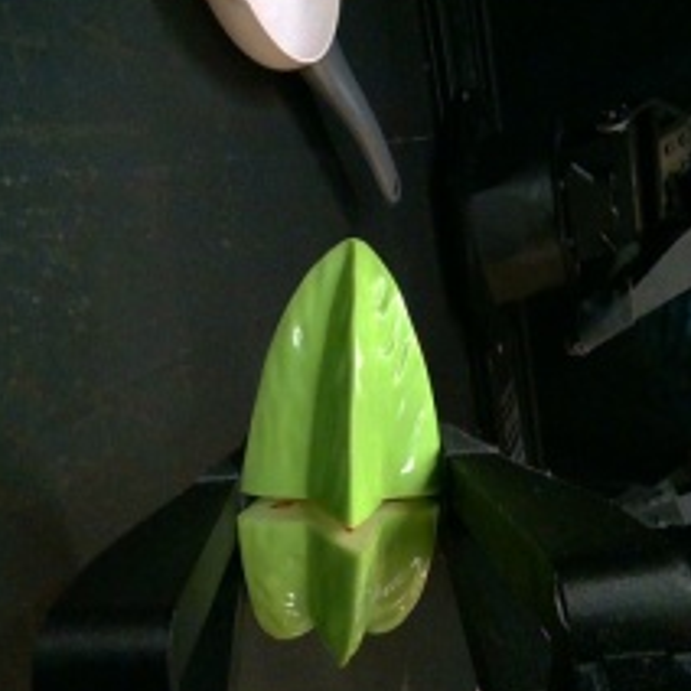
[INFO] pixel x=30, y=278 z-depth: 15.7 cm.
[INFO] closer one (pixel x=203, y=112, pixel x=79, y=689): Pixel x=79, y=689.
[INFO] pixel x=99, y=294 range from camera: 17.5 cm.
[INFO] pixel x=438, y=633 to pixel x=145, y=291 straight line: 29.7 cm.
